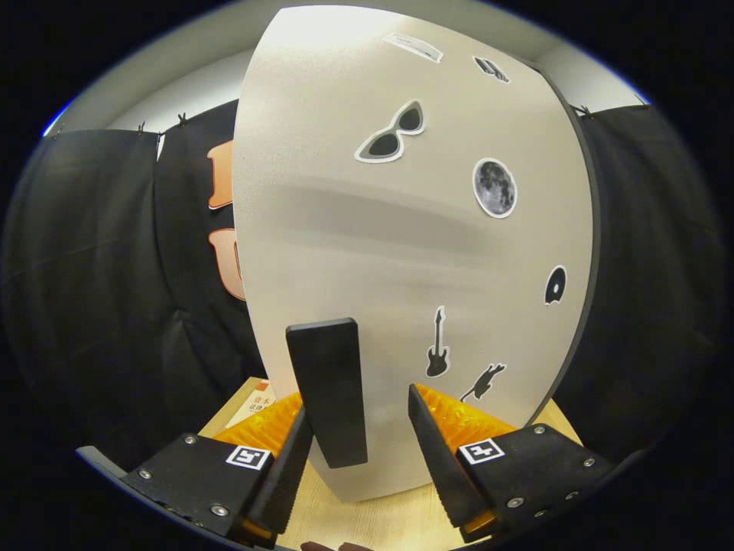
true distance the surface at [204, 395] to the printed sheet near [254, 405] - 46.2 centimetres
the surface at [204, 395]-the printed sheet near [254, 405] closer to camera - The printed sheet near [254, 405]
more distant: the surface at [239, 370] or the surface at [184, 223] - The surface at [239, 370]
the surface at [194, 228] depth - 73.1 centimetres
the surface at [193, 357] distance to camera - 76.8 centimetres
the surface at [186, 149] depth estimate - 65.4 centimetres
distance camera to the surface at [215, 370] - 81.4 centimetres
